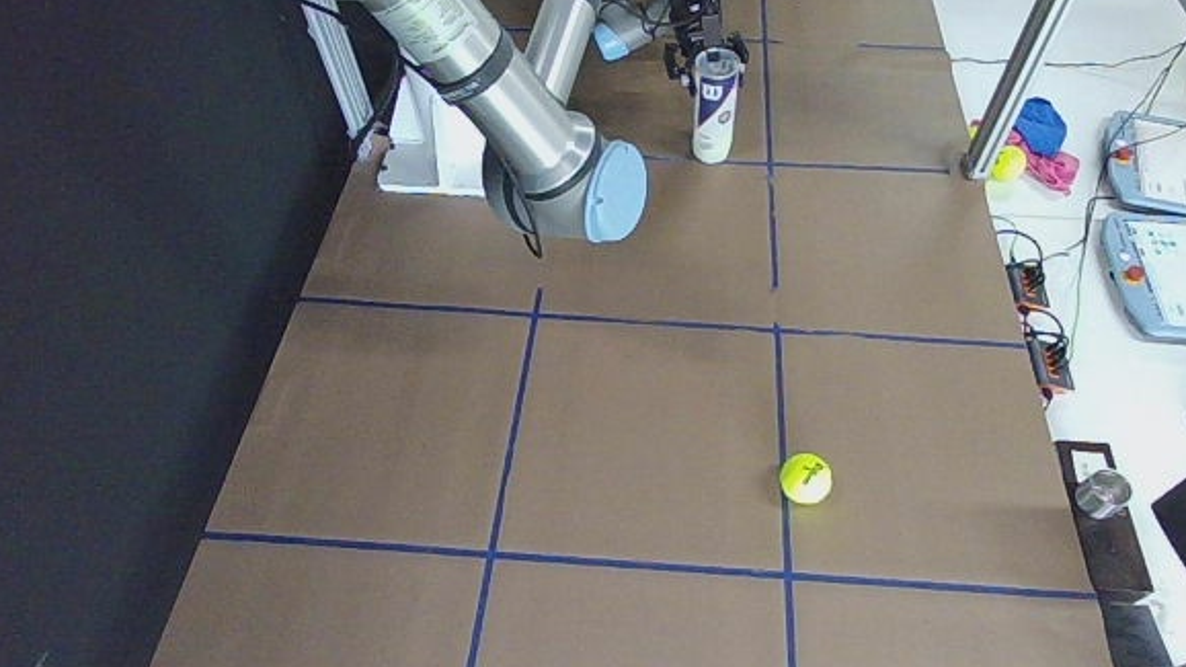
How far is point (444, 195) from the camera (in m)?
1.40
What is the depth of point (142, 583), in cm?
107.0
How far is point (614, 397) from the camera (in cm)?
115.9
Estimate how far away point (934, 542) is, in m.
1.03
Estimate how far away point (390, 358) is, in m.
1.20
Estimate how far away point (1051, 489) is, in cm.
107.7
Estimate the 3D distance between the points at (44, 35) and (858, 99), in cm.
134.9
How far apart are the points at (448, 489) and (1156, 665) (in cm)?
99.6
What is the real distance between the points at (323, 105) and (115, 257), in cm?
62.1
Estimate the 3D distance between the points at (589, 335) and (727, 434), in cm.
27.6
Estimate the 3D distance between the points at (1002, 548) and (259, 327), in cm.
123.3
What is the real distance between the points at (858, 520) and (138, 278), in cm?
101.4
